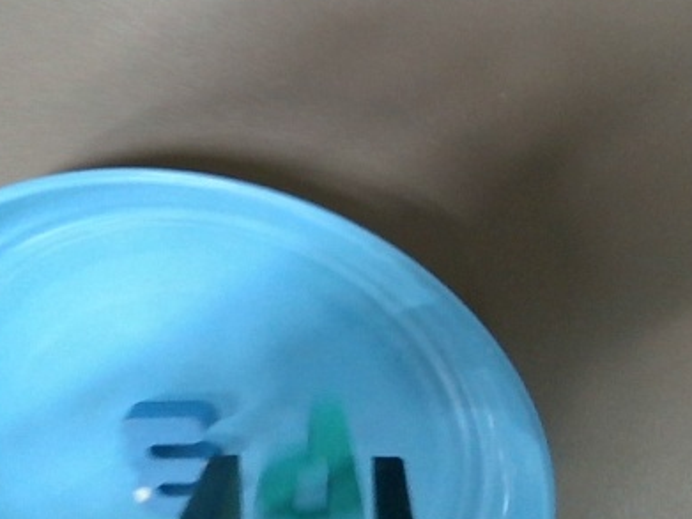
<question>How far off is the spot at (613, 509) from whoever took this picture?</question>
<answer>It's roughly 8.2 in from the lens.</answer>
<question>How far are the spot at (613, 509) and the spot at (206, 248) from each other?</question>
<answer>Around 5.7 in, point to point.</answer>
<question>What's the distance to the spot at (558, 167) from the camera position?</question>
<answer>The spot at (558, 167) sits about 6.6 in away.</answer>
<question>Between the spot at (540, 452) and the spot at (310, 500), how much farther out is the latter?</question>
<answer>I'd say 1.0 in.</answer>
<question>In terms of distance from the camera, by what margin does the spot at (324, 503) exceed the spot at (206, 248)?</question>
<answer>Looks like 1.0 in.</answer>
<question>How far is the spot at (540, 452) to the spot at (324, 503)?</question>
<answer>It's about 2.5 in.</answer>
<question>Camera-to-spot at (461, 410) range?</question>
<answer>Looks like 7.2 in.</answer>
